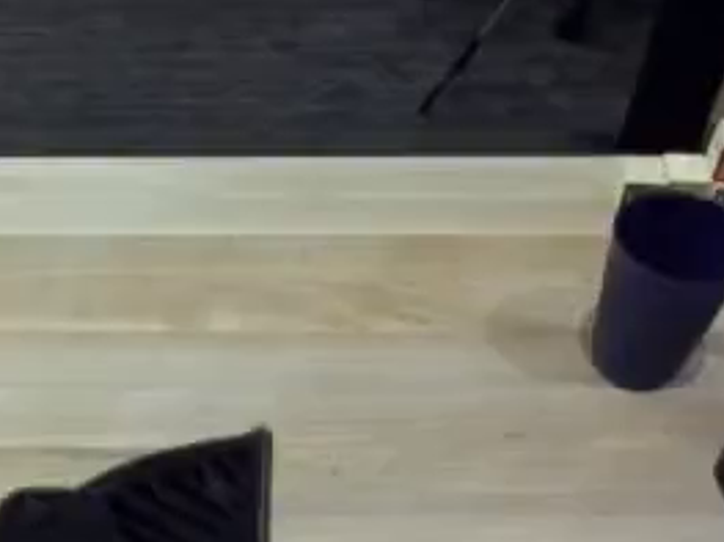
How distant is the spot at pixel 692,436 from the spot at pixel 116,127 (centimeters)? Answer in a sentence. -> The real-world distance between the spot at pixel 116,127 and the spot at pixel 692,436 is approximately 162.6 cm.
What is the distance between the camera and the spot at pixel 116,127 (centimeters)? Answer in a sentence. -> The estimated depth of the spot at pixel 116,127 from the camera is 200.6 cm.
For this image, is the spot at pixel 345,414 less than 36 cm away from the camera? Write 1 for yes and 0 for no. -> 0
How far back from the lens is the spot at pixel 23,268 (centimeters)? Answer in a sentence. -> The distance from the camera to the spot at pixel 23,268 is 63.5 cm.
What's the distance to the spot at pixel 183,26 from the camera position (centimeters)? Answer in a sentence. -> The camera sees the spot at pixel 183,26 at a depth of 224.3 cm.
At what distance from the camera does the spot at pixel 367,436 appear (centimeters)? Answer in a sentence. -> The spot at pixel 367,436 has a depth from the camera of 56.4 cm.
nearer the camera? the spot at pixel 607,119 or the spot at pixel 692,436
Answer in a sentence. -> The spot at pixel 607,119 and the spot at pixel 692,436 differ in depth, and the closer of them is the spot at pixel 692,436.
